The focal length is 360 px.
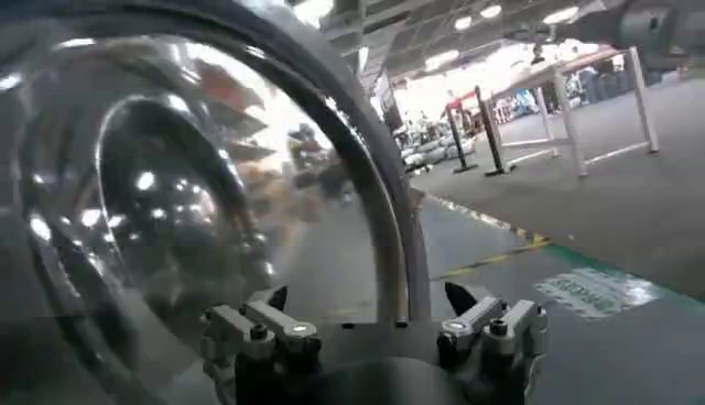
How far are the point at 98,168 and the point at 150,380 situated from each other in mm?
222

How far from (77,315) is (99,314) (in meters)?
0.020

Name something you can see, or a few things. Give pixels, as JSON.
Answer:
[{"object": "dryer door", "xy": [165, 197]}]

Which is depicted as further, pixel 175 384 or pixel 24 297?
pixel 175 384

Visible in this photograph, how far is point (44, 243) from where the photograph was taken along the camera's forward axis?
11.16 inches

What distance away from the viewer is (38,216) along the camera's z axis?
0.289 meters

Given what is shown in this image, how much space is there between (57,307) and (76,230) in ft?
0.244

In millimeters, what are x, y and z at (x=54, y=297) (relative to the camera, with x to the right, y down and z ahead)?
(-228, 69, 275)

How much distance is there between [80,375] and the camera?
280 mm

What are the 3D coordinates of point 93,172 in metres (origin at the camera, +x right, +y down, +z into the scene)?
(-0.265, -0.036, 0.368)

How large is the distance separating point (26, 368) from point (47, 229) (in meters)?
0.104

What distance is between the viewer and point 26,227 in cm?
27.6

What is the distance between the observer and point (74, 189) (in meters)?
0.336

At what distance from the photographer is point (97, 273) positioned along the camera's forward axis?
0.319 metres

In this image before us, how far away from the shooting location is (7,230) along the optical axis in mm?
261

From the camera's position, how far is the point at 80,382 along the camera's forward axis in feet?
0.913
